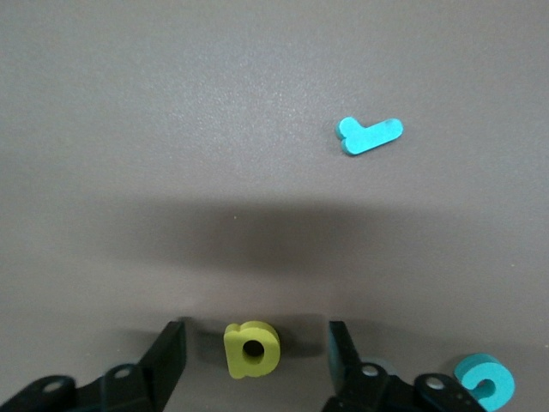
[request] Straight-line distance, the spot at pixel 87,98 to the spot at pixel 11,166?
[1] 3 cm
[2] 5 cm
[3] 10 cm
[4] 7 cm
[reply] 2
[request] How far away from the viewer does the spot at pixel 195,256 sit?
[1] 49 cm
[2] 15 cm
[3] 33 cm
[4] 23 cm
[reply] 2
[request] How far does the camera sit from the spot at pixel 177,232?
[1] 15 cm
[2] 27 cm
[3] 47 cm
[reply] 1
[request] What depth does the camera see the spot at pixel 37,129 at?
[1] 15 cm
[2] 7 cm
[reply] 1
